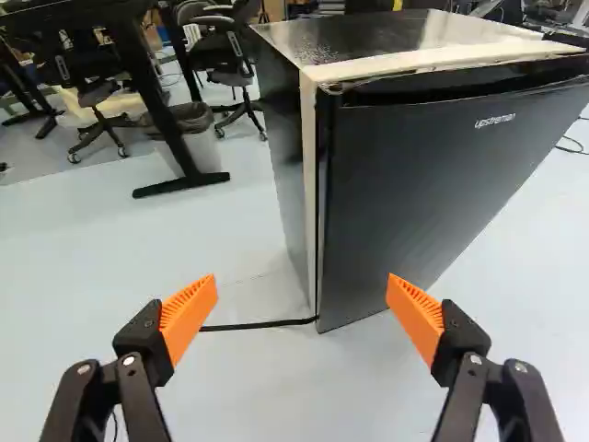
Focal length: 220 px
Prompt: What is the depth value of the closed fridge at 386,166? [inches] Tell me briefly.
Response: Around 11.3in.

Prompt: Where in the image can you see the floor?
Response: 84,277

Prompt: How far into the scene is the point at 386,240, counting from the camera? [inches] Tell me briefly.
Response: 17.3in from the camera.

